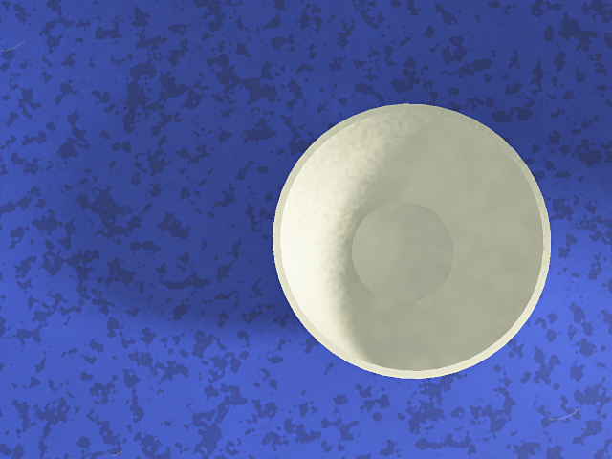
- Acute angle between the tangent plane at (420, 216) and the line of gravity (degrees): 90 degrees
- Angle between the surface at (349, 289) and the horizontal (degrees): 35 degrees
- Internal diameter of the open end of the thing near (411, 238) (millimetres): 95 mm
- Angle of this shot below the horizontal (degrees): 81 degrees
